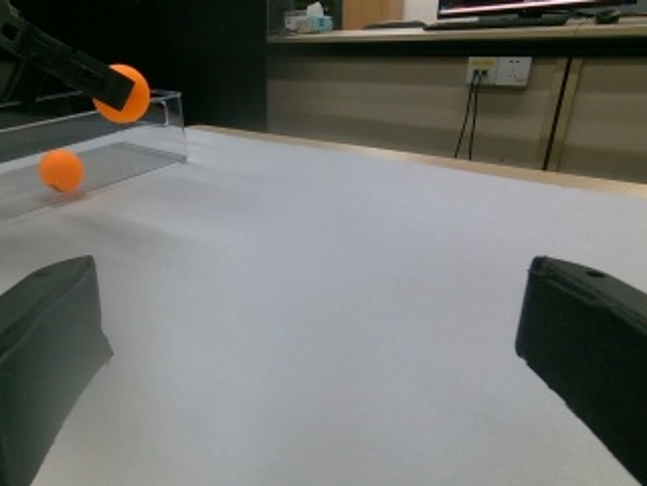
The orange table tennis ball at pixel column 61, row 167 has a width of 4.0cm.
